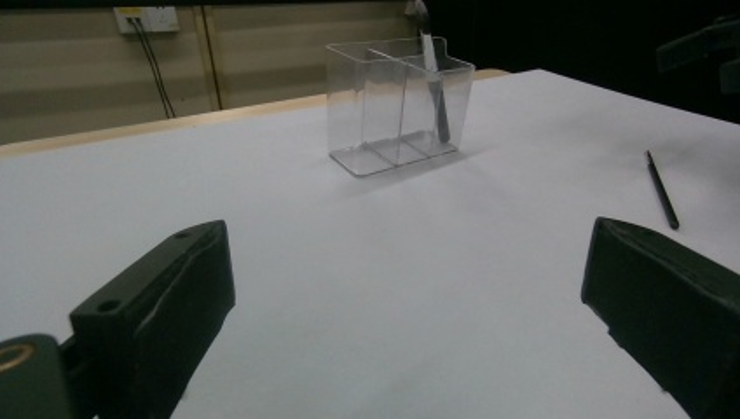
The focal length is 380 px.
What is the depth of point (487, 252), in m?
0.26
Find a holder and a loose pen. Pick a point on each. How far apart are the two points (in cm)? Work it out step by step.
Holder: pixel (400, 105), depth: about 31.8 cm
Loose pen: pixel (660, 189), depth: about 33.7 cm
Difference across the image: about 24.5 cm
Depth difference = 33.7 - 31.8 = 1.9 cm
Total distance = sqrt(difference across the image^2 + depth difference^2) = sqrt(24.5^2 + 1.9^2) = 24.6 cm
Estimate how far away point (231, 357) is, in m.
0.18
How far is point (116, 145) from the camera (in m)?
0.36
